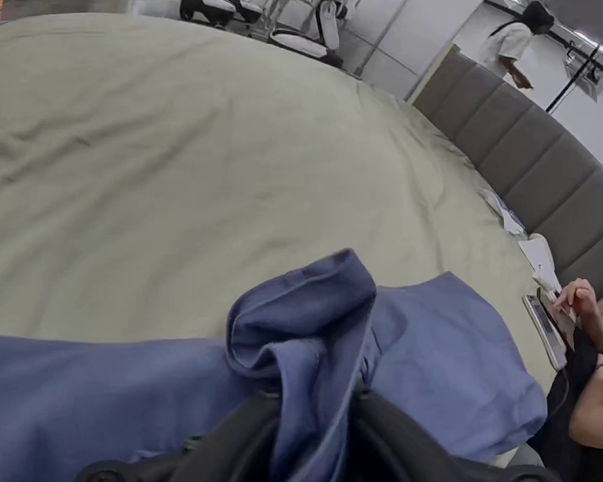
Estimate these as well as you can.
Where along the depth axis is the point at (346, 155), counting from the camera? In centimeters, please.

I'd estimate 38.4 centimeters.

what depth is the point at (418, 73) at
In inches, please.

Looks like 91.3 inches.

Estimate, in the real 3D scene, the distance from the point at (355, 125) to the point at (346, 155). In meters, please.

It's about 0.164 meters.

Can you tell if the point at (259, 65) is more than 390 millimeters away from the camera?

Yes.

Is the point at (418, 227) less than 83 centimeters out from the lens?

Yes.

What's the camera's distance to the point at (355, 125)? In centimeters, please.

It's roughly 50.5 centimeters from the lens.

